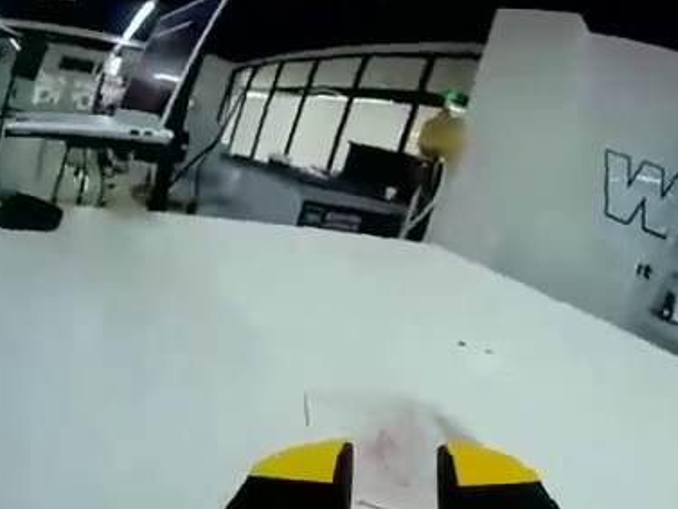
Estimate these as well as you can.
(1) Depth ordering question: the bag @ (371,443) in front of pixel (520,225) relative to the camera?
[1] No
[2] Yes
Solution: 2
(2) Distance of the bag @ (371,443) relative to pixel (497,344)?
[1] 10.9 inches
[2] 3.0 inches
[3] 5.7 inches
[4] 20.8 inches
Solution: 1
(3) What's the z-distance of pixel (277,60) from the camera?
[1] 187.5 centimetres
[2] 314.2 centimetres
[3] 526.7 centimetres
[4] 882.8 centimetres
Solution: 3
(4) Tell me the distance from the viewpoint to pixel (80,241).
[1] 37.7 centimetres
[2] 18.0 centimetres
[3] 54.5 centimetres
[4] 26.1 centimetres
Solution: 1
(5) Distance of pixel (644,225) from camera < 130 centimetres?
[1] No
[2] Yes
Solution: 1
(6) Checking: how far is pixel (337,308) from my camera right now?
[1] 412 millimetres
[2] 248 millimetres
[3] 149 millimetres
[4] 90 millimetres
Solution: 1
